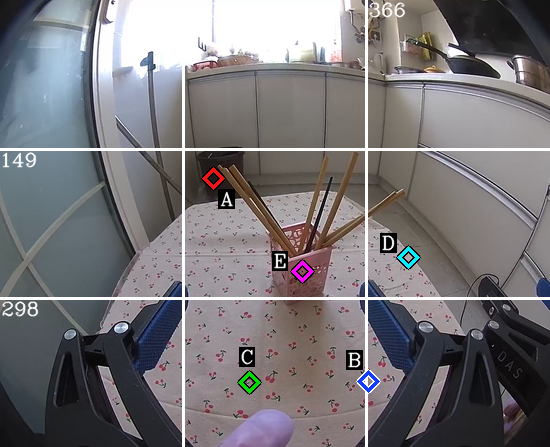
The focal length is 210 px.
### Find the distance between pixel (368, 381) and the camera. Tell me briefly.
0.199 m from the camera.

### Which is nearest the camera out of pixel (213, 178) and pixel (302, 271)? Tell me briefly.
Should be pixel (302, 271).

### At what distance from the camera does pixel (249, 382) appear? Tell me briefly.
Looks like 0.213 m.

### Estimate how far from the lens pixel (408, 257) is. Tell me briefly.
Approximately 0.394 m.

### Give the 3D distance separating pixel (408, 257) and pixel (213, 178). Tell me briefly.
Roughly 0.931 m.

